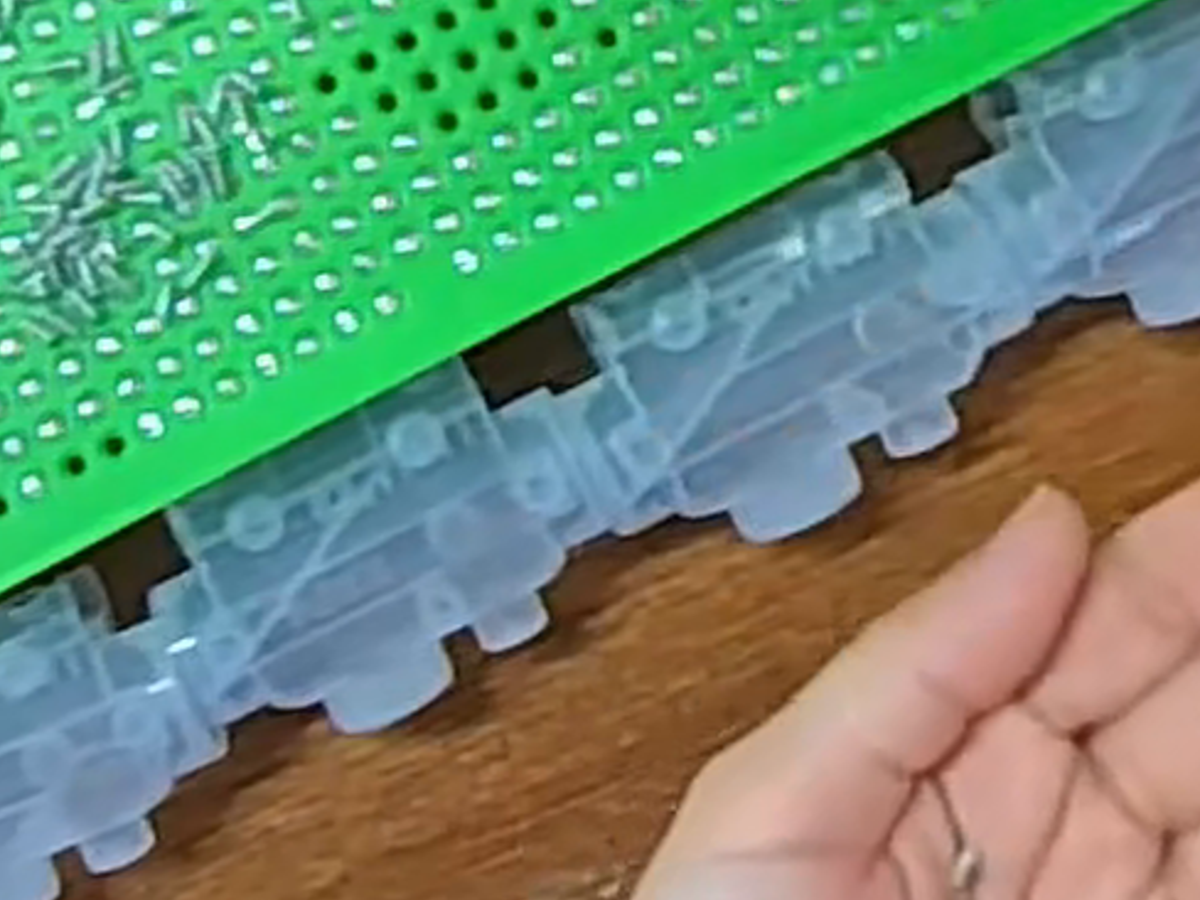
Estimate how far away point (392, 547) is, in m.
0.282
